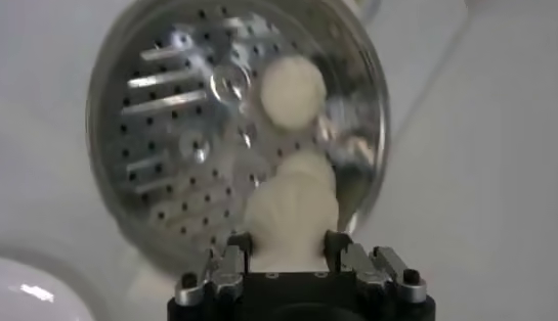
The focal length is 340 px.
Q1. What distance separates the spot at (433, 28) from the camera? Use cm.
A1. I'd estimate 71.1cm.

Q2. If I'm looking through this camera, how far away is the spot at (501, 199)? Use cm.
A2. The depth is 83.8cm.

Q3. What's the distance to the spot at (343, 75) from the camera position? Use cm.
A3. Around 40.3cm.

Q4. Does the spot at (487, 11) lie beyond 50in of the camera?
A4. no

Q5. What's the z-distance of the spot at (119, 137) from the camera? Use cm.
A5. Roughly 31.1cm.

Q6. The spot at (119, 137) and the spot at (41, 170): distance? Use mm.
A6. roughly 174mm

